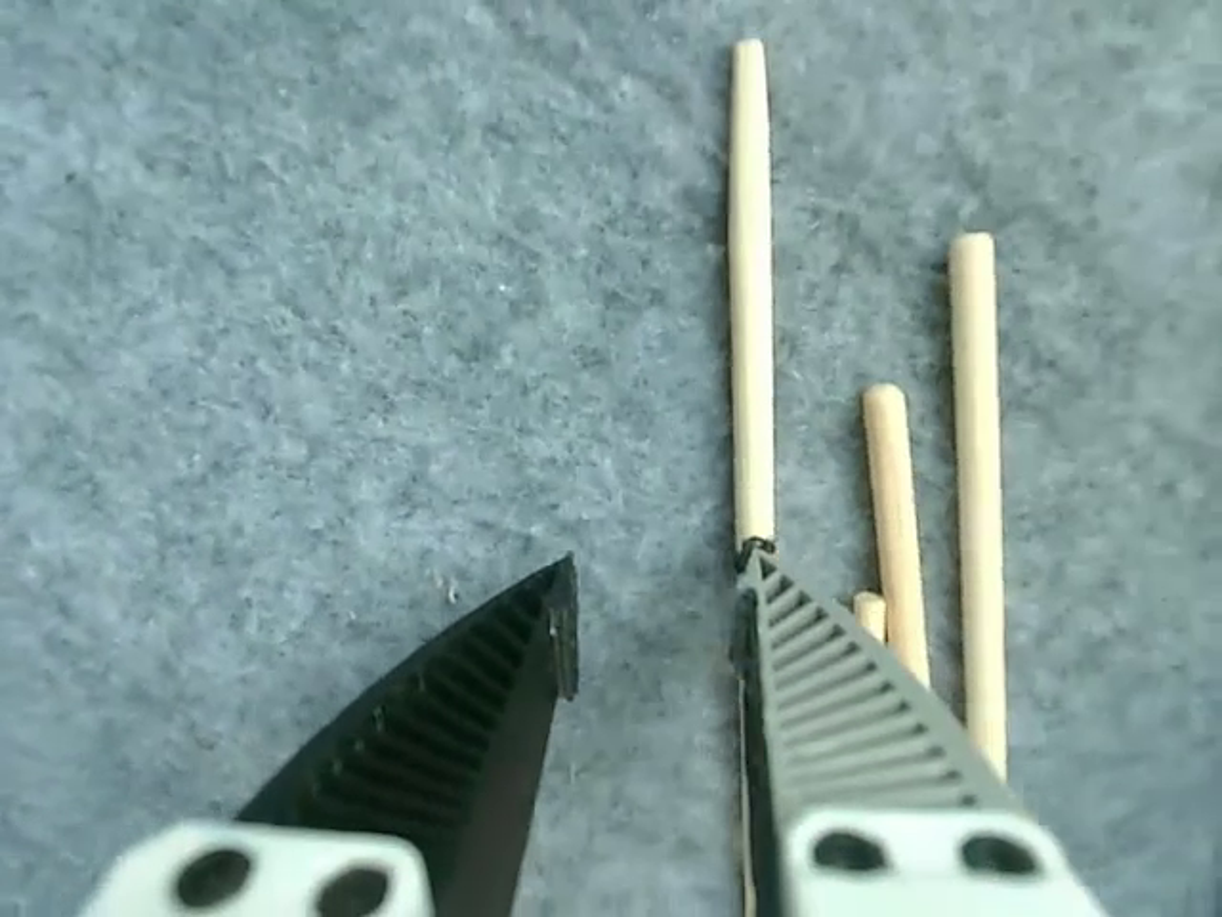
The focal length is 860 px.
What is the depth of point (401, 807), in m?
0.087
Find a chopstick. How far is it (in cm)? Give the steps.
Location: (749, 287)
Edge pixels: (747, 41), (754, 537)
Size in the image = √((754 − 747)² + (537 − 41)²) = 496 px
Physical size ≈ 6.6 cm
Distance = focal length × physical size ÷ size in the image = 860 × 6.6 ÷ 496 = 11.4 cm
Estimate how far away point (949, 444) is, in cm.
12.5
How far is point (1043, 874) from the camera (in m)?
0.065
